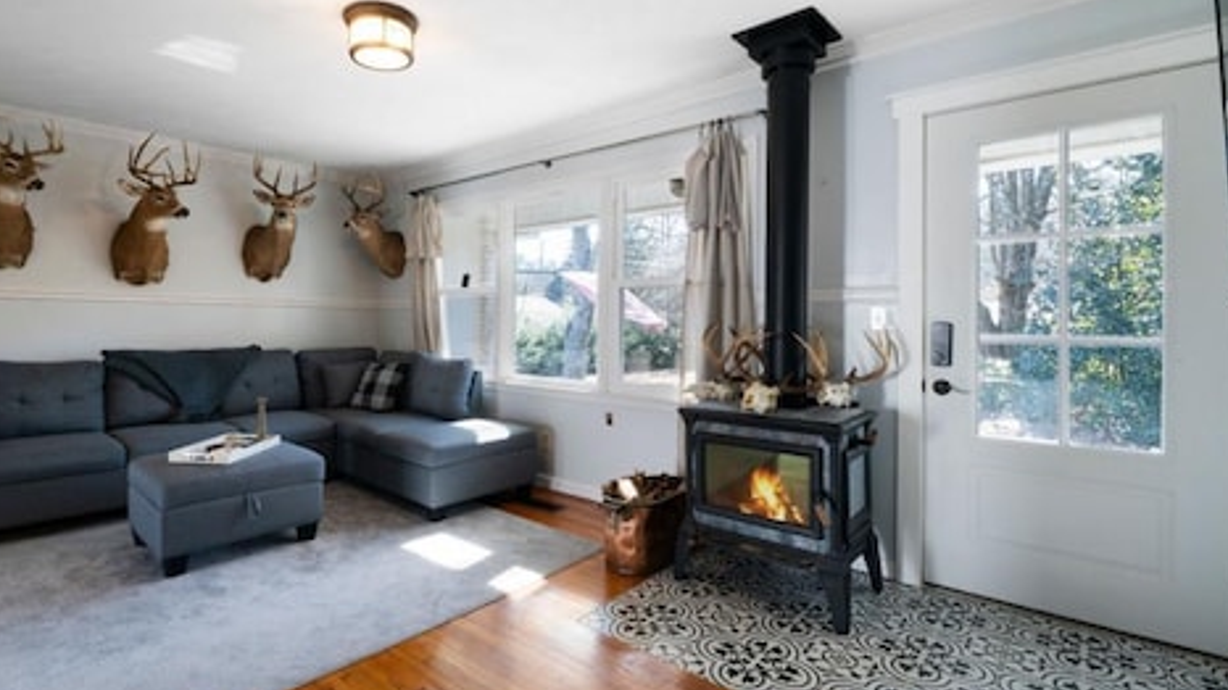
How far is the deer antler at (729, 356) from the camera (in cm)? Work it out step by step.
Edges: (702, 359), (764, 359)
Actual size ≈ 30.0 cm
Size in pixels = 764 − 702 = 62 px
Focal length ≈ 620 px
Distance from the camera = focal length × actual size / size in pixels = 620 × 30.0 / 62 = 300.0 cm
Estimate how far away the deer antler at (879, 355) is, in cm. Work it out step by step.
Edges: (873, 328), (873, 382)
Actual size ≈ 23.4 cm
Size in pixels = 382 − 328 = 54 px
Distance from the camera = focal length × actual size / size in pixels = 620 × 23.4 / 54 = 268.7 cm
